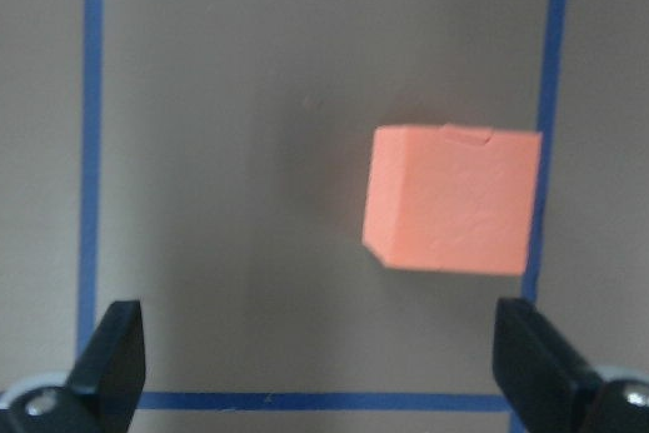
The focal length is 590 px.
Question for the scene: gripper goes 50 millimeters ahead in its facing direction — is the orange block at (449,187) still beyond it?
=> Yes.
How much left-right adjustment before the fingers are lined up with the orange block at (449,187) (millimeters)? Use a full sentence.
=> Lining my fingers up with the orange block at (449,187) takes a sideways move of 61 millimeters right.
